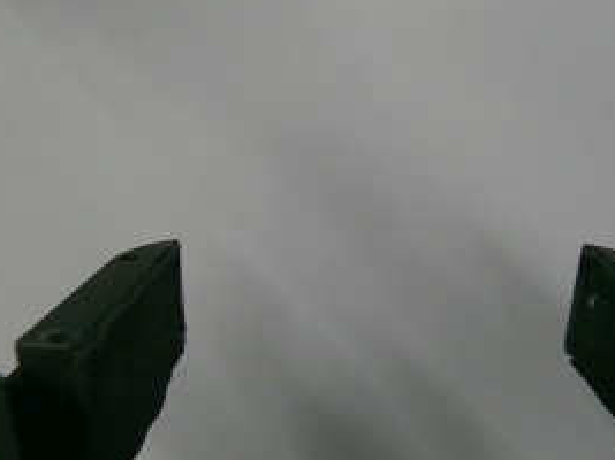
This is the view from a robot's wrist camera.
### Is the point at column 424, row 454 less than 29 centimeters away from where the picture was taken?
yes

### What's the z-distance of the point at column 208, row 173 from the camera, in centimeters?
17.1

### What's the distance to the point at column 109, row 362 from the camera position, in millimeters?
73

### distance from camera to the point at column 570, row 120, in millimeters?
177

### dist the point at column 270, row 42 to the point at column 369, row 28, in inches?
1.6

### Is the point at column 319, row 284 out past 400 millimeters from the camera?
no

